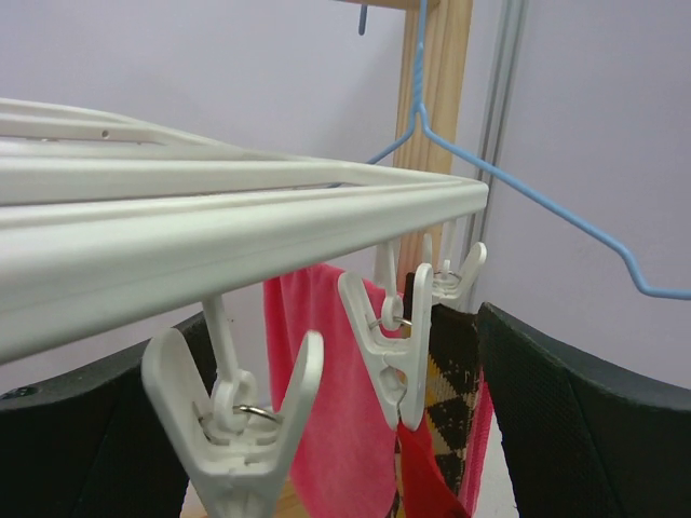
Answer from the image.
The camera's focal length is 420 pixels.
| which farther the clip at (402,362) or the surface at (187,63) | The surface at (187,63). |
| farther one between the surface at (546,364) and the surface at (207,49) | The surface at (207,49). |
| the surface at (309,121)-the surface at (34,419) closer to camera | The surface at (34,419). |
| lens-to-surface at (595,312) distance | 65 cm. |
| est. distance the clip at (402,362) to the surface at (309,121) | 50 cm. |
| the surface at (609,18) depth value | 56 cm. |
